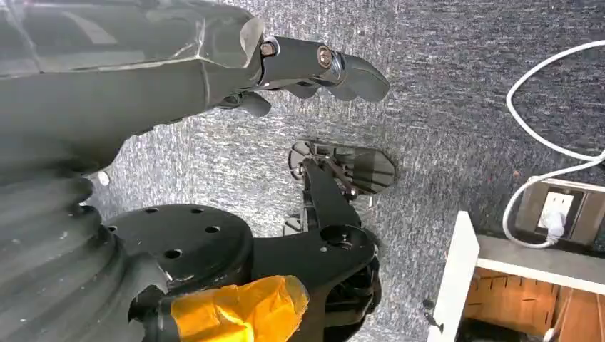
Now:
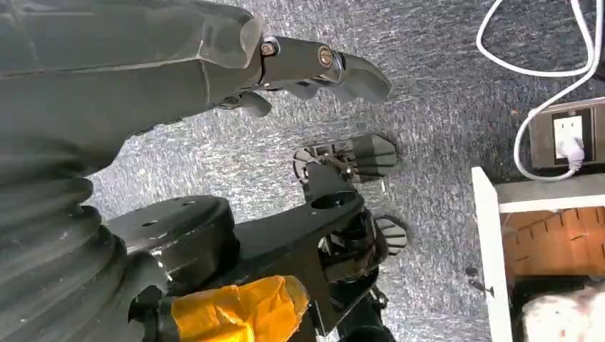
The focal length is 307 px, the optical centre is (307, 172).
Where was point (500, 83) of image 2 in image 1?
[514, 142]
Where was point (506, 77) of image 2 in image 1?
[521, 138]
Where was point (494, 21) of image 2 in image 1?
[530, 82]
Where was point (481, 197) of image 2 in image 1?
[460, 241]
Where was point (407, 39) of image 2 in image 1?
[442, 69]
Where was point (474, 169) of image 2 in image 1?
[461, 212]
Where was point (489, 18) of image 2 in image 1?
[528, 77]
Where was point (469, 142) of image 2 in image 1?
[465, 186]
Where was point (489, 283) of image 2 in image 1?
[440, 320]
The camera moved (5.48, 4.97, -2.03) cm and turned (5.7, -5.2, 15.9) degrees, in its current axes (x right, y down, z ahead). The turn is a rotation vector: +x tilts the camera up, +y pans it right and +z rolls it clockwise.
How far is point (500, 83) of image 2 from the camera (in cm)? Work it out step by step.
In image 1: (514, 142)
Lens distortion: small
With the camera's turn undone = (514, 142) rotated by (-5.7, 5.2, -15.9) degrees = (540, 109)
Shift in x = 540 - 500 = 40 px
Pixels from centre = 540 - 307 = 233 px
Depth = (focal length * move right - pixels from centre * move ahead) / shift = (307 * 5.48 - 233 * (-2.03)) / 40 = (1682.36 - (-472.99)) / 40 = 2155.35 / 40 = 53.9 cm
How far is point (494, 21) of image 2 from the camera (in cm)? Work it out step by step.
In image 1: (530, 82)
Lens distortion: small
With the camera's turn undone = (530, 82) rotated by (-5.7, 5.2, -15.9) degrees = (535, 46)
Shift in x = 535 - 494 = 41 px
Pixels from centre = 535 - 307 = 228 px
Depth = (focal length * move right - pixels from centre * move ahead) / shift = (307 * 5.48 - 228 * (-2.03)) / 41 = (1682.36 - (-462.84)) / 41 = 2145.2 / 41 = 52.3 cm
